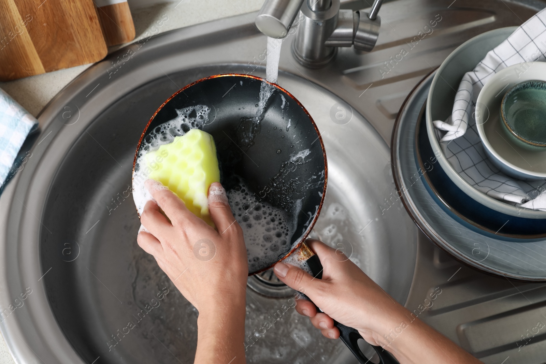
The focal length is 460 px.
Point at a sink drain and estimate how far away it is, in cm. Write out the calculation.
Location: (269, 285)
Opposite edges: (248, 278), (293, 293)
Apparent span = sqrt((293 - 248)**2 + (293 - 278)**2) = 47 px
Physical span ~ 6.8 cm
Depth = focal length * physical span / apparent span = 460 * 6.8 / 47 = 66.6 cm
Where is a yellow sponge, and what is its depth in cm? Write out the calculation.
Location: (188, 169)
Opposite edges: (177, 136), (212, 226)
Apparent span = sqrt((212 - 177)**2 + (226 - 136)**2) = 97 px
Physical span ~ 11.0 cm
Depth = focal length * physical span / apparent span = 460 * 11.0 / 97 = 52.2 cm
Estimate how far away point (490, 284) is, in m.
0.58
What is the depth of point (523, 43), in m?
0.54
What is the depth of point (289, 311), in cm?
63.7
